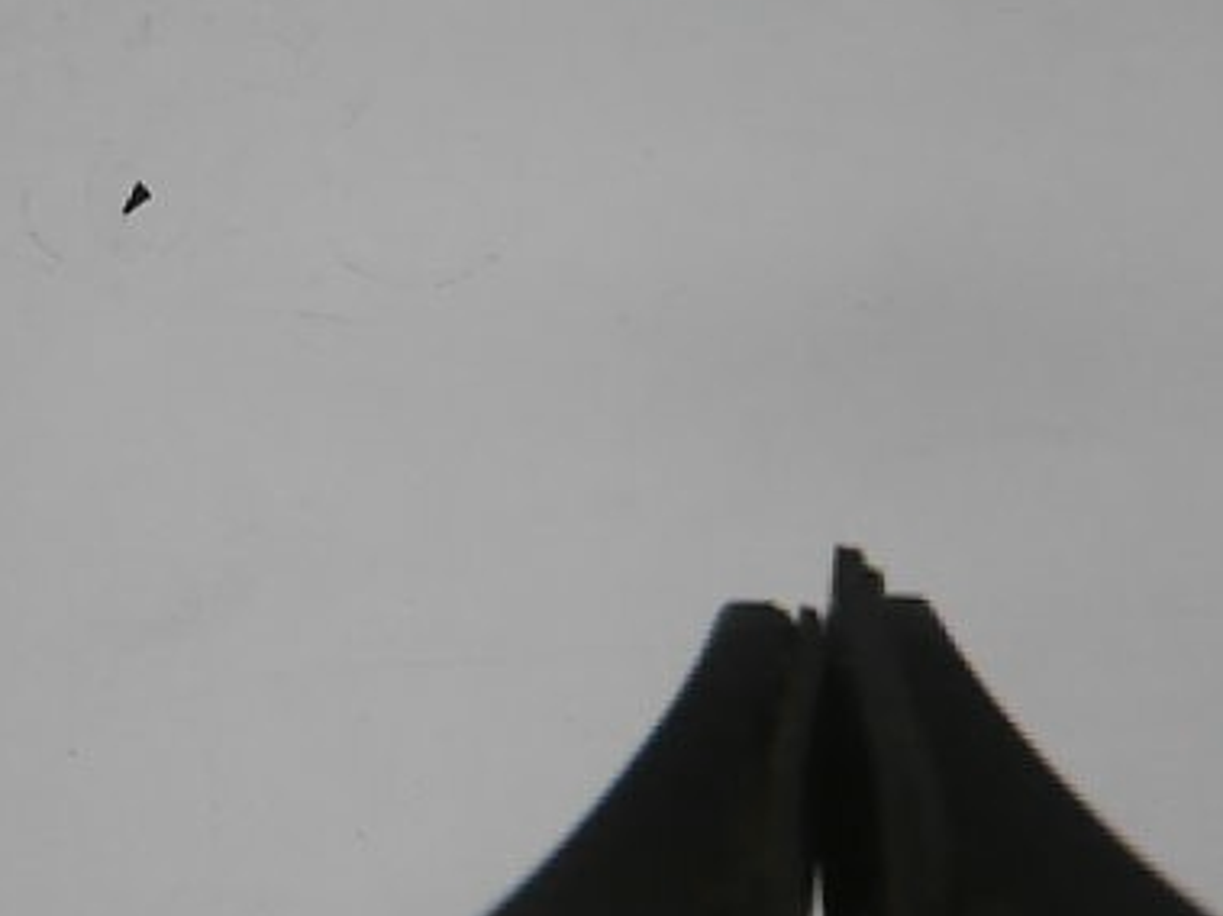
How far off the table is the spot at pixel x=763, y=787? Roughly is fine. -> Approximately 21 cm.
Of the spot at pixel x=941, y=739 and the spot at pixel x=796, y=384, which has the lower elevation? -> The spot at pixel x=796, y=384.
